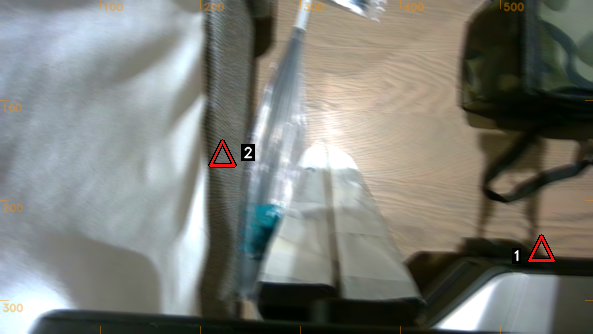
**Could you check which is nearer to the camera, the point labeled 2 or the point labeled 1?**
The point labeled 2 and the point labeled 1 differ in depth, and the closer of them is the point labeled 2.

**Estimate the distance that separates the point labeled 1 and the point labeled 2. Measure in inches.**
Taking depth into account, the point labeled 1 and the point labeled 2 are 25.6 in apart.

